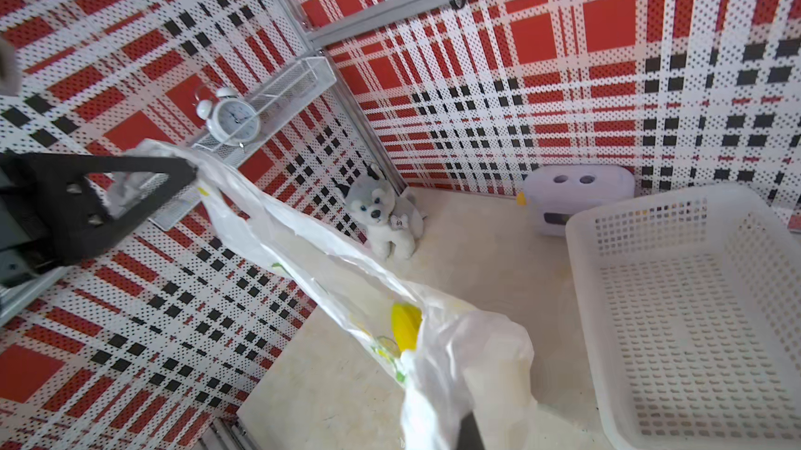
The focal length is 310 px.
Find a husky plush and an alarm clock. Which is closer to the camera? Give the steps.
Husky plush: at (390, 219), depth ≈ 75.7 cm
Alarm clock: at (232, 115), depth ≈ 58.7 cm
Comparison: 58.7 < 75.7
Answer: alarm clock
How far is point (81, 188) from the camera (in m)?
0.21
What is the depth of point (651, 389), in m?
0.44
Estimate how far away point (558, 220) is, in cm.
62.9
